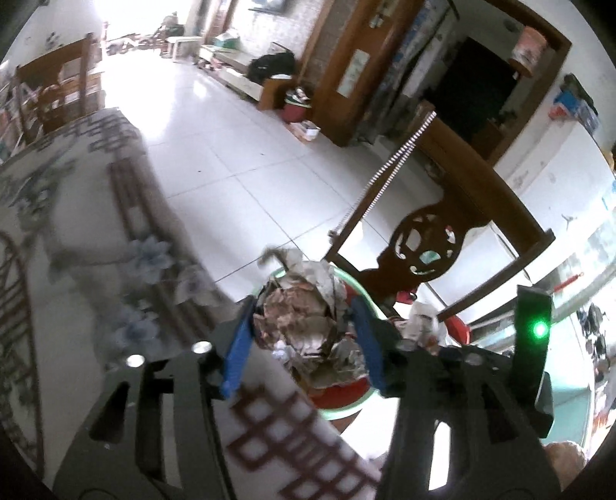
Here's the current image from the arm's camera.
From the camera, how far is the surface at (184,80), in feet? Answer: approx. 7.3 feet
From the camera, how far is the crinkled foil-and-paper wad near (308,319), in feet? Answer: approx. 0.4 feet
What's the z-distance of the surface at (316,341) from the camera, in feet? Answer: approx. 0.3 feet
